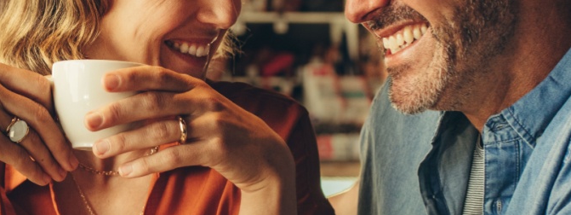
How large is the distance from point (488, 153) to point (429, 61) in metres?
0.13

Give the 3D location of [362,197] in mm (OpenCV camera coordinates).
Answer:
(118, 138, 1426)

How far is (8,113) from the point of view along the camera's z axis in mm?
851

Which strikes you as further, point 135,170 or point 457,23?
point 457,23

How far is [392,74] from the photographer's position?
1.21 metres

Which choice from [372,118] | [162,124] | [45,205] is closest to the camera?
[162,124]

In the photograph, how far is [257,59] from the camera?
5.65m

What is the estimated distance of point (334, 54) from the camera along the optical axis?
560 centimetres

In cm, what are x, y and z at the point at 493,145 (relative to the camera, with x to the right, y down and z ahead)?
(26, 5, 116)

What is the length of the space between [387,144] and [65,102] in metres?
0.65

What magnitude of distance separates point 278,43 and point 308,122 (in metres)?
4.55

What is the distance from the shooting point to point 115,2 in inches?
46.9

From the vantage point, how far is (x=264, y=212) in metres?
0.95

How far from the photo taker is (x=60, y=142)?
2.82ft

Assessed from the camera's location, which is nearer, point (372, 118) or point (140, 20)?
point (140, 20)

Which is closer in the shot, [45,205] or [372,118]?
[45,205]

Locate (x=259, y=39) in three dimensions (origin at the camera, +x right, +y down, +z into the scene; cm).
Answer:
(-16, -42, 573)

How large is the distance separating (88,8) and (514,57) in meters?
0.54

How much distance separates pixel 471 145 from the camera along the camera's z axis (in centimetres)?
126

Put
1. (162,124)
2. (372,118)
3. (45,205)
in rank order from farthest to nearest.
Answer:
(372,118)
(45,205)
(162,124)

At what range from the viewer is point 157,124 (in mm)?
843

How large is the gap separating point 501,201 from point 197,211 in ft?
1.22

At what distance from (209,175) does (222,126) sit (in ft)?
1.03
